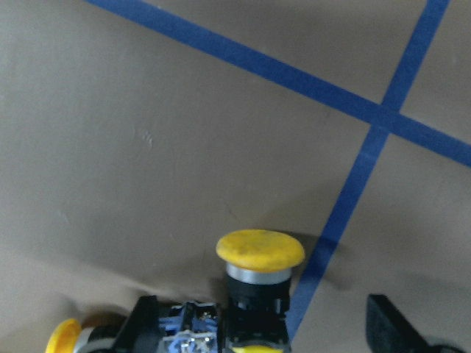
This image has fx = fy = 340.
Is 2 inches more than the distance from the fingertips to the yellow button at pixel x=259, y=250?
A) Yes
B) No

A) Yes

